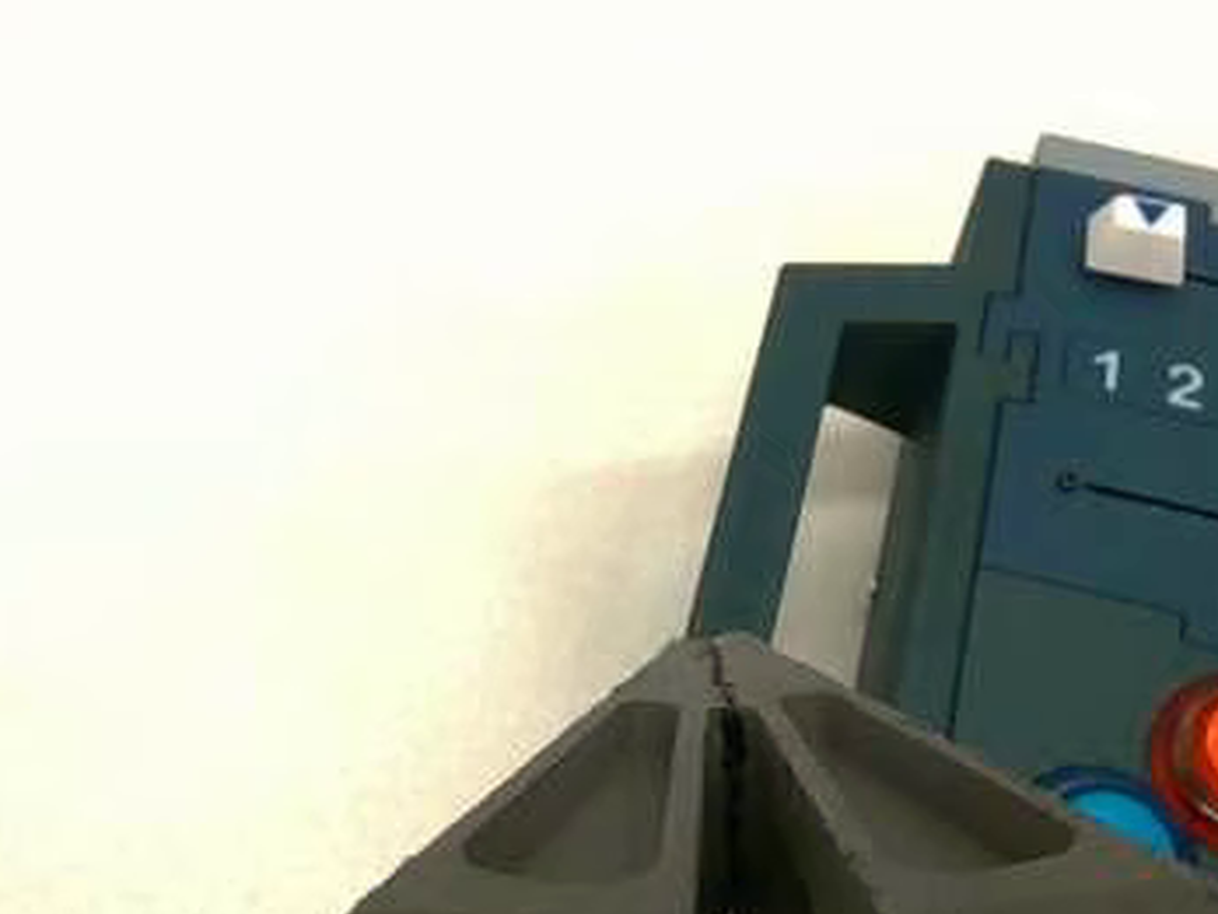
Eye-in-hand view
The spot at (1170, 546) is 3 inches above the tabletop.
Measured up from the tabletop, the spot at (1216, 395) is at 3 inches.
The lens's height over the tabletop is 13 inches.
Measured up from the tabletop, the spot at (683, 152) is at 0 inches.
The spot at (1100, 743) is 3 inches above the tabletop.
